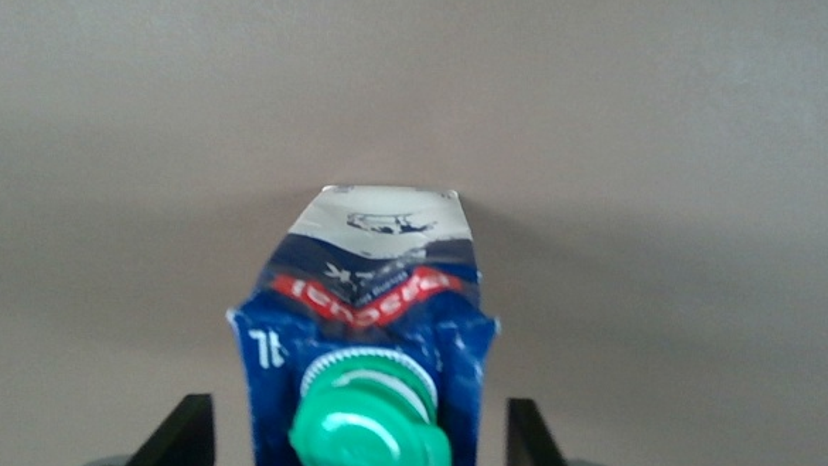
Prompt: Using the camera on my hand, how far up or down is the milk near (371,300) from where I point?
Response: 3.8 cm up

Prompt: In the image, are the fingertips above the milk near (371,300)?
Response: no

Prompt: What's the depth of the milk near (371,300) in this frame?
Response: roughly 15.0 cm

